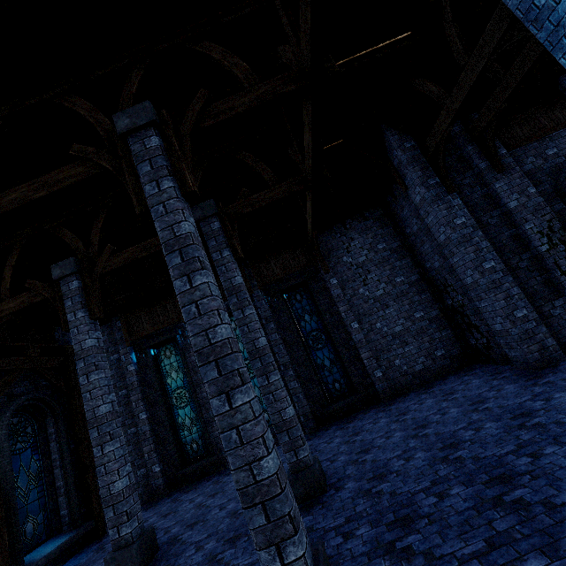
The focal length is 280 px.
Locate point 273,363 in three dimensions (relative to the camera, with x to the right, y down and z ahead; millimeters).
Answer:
(-214, 1864, 6520)

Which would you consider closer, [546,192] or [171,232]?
[171,232]

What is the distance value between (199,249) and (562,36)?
19.9 feet

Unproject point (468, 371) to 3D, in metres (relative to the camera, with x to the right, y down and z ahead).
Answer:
(6.35, 3.04, 9.70)

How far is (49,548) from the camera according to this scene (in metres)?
7.50

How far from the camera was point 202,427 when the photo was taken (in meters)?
10.9

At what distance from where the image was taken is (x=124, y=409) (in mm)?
11234

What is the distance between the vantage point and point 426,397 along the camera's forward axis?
8.88m

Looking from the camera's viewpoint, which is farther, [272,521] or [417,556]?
[417,556]

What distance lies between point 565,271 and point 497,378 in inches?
135

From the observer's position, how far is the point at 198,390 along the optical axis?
446 inches

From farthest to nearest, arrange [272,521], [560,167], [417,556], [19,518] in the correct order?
[560,167], [19,518], [417,556], [272,521]

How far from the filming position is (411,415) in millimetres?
7914

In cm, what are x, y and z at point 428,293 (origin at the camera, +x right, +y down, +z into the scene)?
(573, 40, 1114)

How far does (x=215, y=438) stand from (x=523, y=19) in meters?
13.5

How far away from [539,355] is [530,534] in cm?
590

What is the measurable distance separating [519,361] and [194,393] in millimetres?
10780

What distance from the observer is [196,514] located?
7398 mm

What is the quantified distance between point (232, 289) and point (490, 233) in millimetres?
7766

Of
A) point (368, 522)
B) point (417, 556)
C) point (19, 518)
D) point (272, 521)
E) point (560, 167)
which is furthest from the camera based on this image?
point (560, 167)

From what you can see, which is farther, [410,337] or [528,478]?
[410,337]

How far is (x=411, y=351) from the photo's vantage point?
1069cm

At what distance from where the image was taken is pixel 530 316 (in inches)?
297
